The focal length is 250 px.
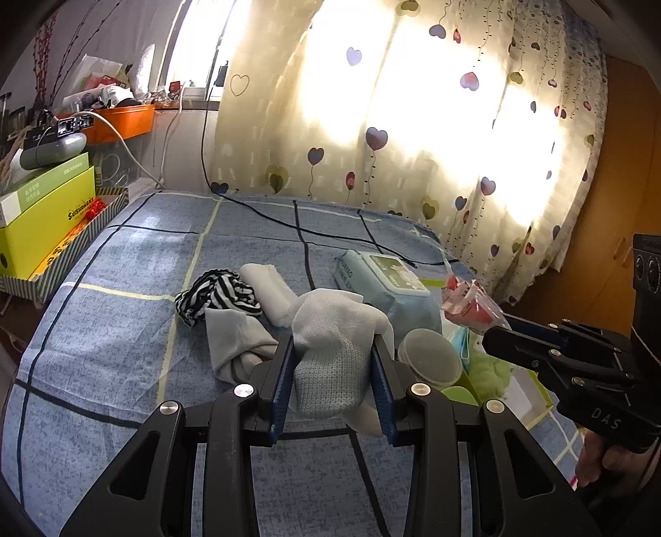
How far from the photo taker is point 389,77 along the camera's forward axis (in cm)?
49.8

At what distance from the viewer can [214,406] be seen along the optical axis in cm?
6.8

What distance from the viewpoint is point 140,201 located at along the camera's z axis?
1.328ft

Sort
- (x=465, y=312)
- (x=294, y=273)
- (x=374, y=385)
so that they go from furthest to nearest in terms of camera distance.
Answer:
(x=294, y=273), (x=465, y=312), (x=374, y=385)

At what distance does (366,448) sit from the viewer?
18.6 cm

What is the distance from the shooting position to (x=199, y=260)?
1.060 feet

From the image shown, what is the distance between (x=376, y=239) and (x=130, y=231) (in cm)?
49.1

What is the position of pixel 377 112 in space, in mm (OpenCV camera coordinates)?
(130, -435, 560)

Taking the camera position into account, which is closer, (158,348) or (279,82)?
(158,348)

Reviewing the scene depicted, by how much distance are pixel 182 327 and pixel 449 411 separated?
0.254 metres

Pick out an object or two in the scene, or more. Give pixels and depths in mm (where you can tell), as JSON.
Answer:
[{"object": "white sock", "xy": [269, 293], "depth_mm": 285}, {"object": "blue checked bed cover", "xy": [124, 331], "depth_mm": 197}, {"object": "striped sock", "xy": [219, 295], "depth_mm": 218}, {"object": "pale grey-white sock", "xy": [335, 355], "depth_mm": 99}, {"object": "grey sock", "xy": [236, 343], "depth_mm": 195}, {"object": "clear round lid", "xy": [430, 357]}]

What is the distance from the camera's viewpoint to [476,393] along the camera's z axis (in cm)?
22.4

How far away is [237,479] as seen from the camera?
0.042 metres

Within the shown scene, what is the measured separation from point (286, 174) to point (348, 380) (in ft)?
1.874

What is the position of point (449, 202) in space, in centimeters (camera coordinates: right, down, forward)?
(36.5, -22.5, 68.0)

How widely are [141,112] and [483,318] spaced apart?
2.349 ft

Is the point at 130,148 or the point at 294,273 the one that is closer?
the point at 294,273

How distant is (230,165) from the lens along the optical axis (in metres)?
0.522
